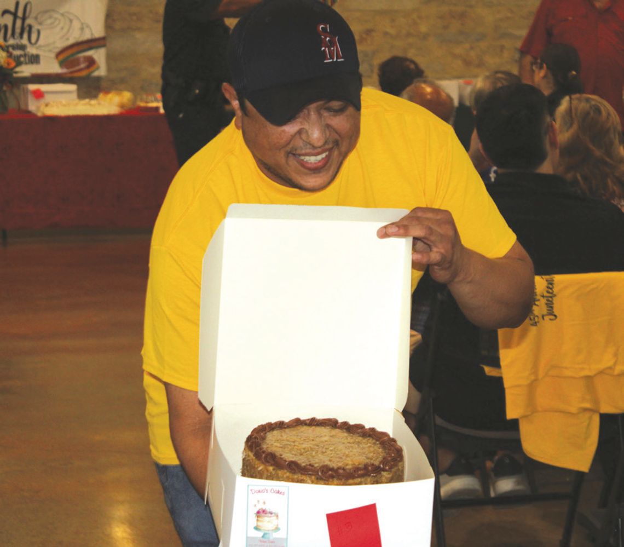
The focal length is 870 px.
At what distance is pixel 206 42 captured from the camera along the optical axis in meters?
3.66

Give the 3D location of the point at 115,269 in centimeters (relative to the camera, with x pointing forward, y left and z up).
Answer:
(527, 119, 2)

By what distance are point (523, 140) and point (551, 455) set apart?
84 cm

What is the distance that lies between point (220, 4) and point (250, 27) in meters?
2.21

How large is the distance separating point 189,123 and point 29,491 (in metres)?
1.79

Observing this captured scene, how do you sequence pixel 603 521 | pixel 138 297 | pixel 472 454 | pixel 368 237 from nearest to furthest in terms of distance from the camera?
pixel 368 237
pixel 603 521
pixel 472 454
pixel 138 297

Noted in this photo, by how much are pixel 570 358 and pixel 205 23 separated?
2.32 metres

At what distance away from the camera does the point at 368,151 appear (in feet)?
4.40

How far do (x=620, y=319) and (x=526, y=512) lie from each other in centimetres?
87

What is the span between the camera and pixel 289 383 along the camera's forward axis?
44.6 inches

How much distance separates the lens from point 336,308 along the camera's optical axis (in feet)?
3.63

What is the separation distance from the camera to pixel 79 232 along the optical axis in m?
6.57

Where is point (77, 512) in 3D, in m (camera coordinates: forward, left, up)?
(2.54, 0.68, -0.70)

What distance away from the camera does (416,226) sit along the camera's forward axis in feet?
3.45

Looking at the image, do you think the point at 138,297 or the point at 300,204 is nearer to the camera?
the point at 300,204

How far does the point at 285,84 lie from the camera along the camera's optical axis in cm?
118

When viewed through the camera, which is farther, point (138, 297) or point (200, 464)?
point (138, 297)

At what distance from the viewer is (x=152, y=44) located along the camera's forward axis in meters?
7.28

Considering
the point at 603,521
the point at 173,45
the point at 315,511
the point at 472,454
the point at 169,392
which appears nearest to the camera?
the point at 315,511

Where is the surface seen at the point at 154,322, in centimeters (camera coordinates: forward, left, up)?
(129, 23, -7)

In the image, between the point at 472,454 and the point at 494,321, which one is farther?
the point at 472,454

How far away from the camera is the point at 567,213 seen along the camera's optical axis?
81.0 inches

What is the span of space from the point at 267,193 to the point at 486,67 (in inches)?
262
